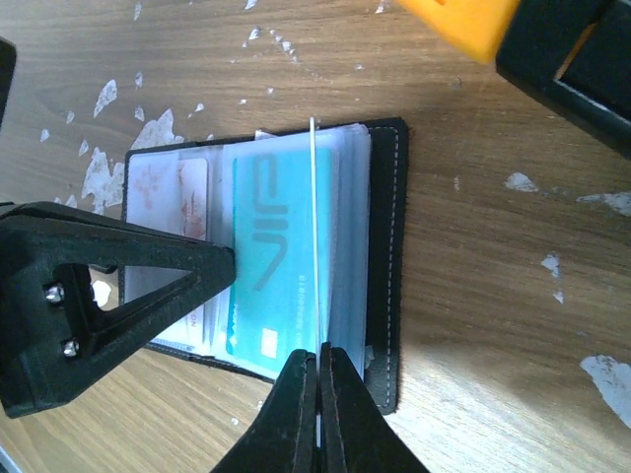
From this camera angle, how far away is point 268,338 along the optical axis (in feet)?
0.497

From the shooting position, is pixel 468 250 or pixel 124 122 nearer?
pixel 468 250

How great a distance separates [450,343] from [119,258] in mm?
117

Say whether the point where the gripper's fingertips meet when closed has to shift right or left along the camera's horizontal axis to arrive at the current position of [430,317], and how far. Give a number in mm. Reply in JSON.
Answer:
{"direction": "right", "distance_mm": 38}

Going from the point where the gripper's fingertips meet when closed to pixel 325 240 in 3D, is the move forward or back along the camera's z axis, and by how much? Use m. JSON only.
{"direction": "forward", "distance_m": 0.034}

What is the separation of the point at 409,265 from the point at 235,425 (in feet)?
0.362

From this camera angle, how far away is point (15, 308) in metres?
0.120

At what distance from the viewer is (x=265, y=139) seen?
6.11 inches

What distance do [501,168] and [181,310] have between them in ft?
0.416

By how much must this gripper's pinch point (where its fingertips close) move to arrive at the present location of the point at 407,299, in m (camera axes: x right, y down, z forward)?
(0.031, -0.012, 0.039)

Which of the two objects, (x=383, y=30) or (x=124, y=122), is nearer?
(x=383, y=30)

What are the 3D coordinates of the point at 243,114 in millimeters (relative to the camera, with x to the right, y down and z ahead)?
(-33, -56, 173)

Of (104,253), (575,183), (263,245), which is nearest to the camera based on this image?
(575,183)

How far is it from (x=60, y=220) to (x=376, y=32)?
0.133 m

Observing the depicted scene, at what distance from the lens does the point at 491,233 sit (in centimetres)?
12.1

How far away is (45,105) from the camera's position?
26.4 cm

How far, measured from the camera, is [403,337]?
5.33 inches

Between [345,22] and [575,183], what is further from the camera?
[345,22]

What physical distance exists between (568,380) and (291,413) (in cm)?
9.1

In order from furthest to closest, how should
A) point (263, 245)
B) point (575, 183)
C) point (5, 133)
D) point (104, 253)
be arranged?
point (5, 133)
point (263, 245)
point (104, 253)
point (575, 183)

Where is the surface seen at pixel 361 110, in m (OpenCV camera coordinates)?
(0.017, -0.048, 0.144)

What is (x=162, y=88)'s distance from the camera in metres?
0.202

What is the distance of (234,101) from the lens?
0.176 metres

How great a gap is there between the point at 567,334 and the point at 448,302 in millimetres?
34

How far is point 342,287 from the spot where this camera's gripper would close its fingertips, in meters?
0.040

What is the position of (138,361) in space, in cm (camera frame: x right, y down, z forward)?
(-9.8, 6.8, 21.0)

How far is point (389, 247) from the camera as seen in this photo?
0.137 meters
